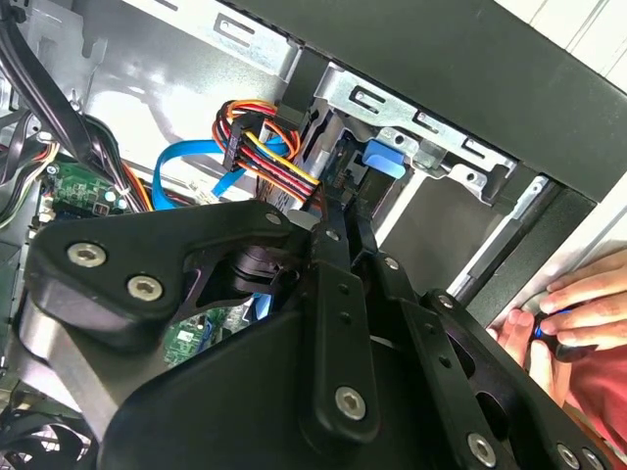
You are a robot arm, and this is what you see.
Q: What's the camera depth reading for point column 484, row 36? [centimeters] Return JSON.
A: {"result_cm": 11.9}
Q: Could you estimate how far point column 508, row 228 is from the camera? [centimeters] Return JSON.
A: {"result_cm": 16.3}
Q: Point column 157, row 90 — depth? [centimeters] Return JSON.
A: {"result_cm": 28.0}
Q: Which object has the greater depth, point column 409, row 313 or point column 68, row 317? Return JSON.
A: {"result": "point column 409, row 313"}
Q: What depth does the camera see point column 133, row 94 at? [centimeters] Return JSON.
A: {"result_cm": 27.9}
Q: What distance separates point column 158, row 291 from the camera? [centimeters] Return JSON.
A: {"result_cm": 7.2}
